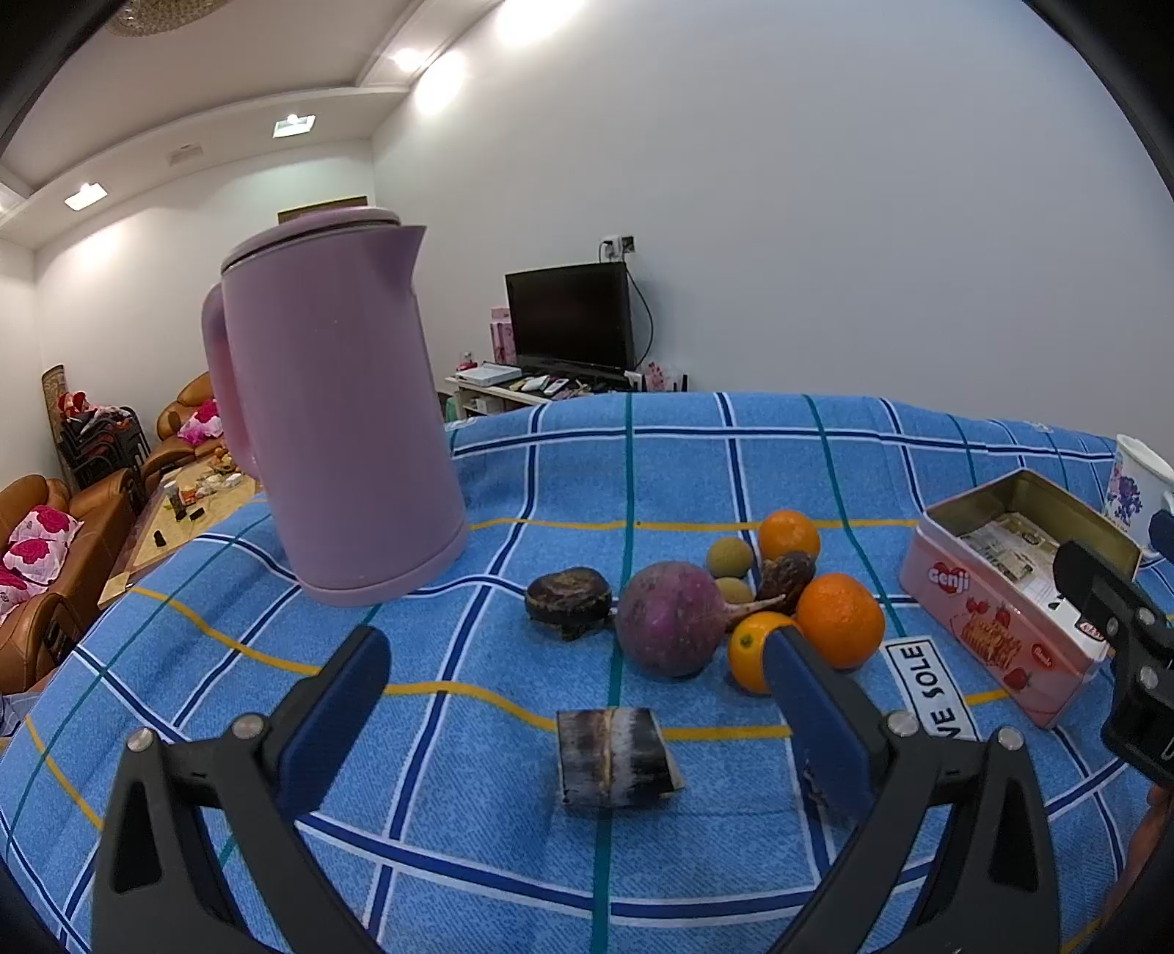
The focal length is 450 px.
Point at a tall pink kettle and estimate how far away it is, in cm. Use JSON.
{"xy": [331, 448], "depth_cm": 21.9}
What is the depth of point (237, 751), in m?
0.053
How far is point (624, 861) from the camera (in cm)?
11.6
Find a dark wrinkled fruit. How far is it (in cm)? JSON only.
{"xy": [569, 596], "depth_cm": 21.0}
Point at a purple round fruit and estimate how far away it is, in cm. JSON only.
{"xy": [670, 618], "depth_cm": 17.5}
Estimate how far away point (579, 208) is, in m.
1.720
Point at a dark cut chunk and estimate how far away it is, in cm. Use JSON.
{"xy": [615, 756], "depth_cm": 12.7}
